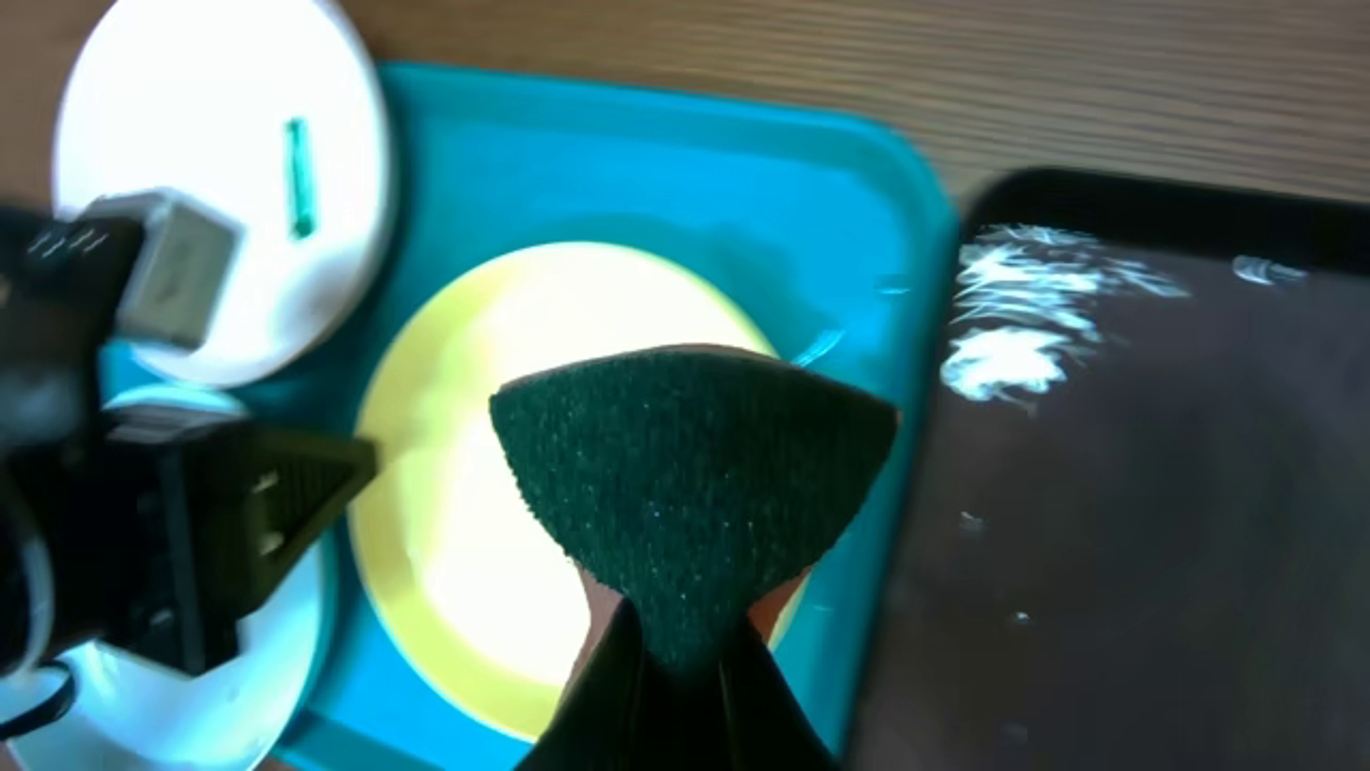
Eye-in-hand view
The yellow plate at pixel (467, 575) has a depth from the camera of 287 mm.
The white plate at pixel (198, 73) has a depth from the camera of 327 mm.
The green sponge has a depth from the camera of 81 mm.
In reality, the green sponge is 34 mm wide.
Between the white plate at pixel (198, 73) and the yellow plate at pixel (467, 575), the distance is 270 mm.
